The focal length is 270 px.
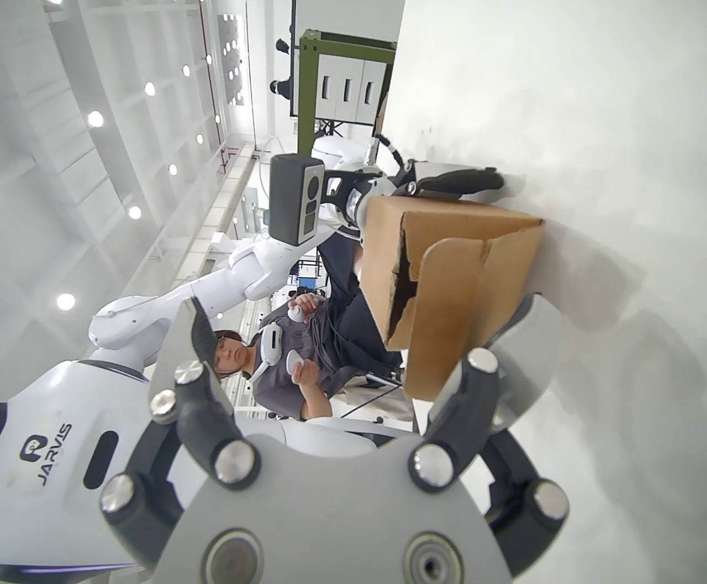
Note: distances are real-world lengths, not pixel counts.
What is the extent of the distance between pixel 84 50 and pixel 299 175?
20.785ft

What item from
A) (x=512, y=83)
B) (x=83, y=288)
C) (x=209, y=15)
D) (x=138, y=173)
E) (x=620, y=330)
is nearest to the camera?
(x=620, y=330)

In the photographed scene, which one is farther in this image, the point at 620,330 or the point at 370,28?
the point at 370,28

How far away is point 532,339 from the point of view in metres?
0.08

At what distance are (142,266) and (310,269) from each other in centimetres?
341.4

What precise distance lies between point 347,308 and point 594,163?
737mm

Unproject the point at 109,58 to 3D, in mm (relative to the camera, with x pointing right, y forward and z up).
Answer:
(-3983, 3964, 3750)

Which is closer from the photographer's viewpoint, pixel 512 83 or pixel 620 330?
pixel 620 330

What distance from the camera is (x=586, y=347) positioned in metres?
0.12

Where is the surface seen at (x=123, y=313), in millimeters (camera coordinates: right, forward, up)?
(-417, 477, -63)

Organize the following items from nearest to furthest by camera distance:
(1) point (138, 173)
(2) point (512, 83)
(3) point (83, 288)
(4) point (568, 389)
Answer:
(4) point (568, 389)
(2) point (512, 83)
(3) point (83, 288)
(1) point (138, 173)

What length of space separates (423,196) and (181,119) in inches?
303.61

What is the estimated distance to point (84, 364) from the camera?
0.39 metres

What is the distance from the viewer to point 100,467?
30.5 cm

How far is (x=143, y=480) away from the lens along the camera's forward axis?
6.1 centimetres

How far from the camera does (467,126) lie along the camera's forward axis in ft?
0.72

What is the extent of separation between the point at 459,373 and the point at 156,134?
7.15m

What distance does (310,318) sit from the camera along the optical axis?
39.66 inches

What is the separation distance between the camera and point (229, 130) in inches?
284.62

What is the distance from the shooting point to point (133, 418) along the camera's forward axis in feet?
1.17

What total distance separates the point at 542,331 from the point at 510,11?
22.8 cm

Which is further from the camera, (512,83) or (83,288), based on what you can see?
(83,288)

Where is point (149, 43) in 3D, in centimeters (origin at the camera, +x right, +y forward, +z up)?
(-379.8, 462.6, 460.6)
